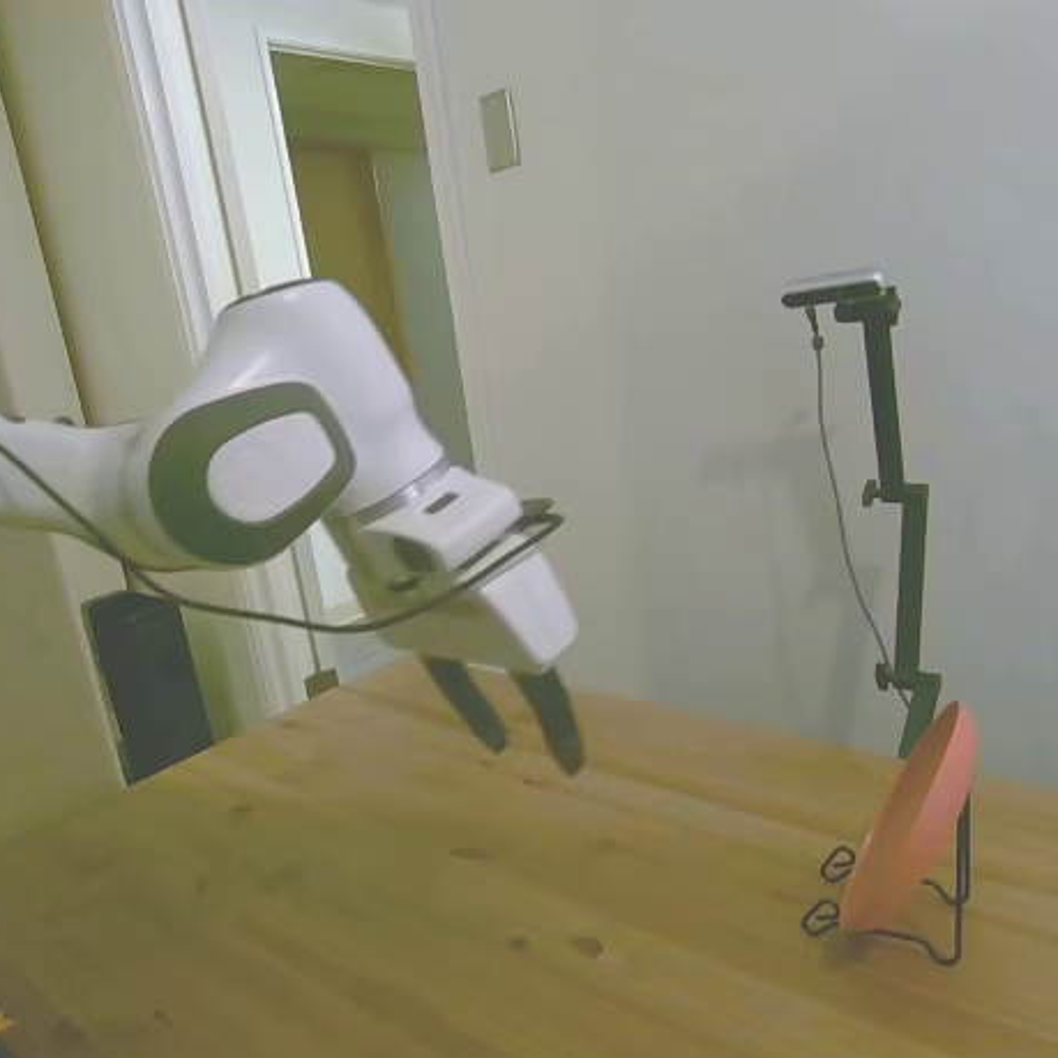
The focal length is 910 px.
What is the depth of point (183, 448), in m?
0.443
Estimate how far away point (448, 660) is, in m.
0.640
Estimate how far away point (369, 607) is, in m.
0.651
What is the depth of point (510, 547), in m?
0.516
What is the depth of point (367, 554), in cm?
53.9
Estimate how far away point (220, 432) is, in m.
0.447
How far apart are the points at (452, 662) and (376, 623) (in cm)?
6.5
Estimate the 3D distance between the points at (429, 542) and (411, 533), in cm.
1.6
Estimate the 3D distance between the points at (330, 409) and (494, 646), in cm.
16.9
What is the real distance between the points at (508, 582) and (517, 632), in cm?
2.9
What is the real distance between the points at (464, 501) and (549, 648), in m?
0.098
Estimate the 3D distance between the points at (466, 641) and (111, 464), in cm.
22.9
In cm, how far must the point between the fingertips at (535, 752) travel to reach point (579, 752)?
4.9
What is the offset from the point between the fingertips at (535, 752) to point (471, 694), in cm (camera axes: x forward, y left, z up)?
1.4, 4.7, 3.8
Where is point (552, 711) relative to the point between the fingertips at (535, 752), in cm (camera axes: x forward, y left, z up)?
-6.3, -1.1, 4.0
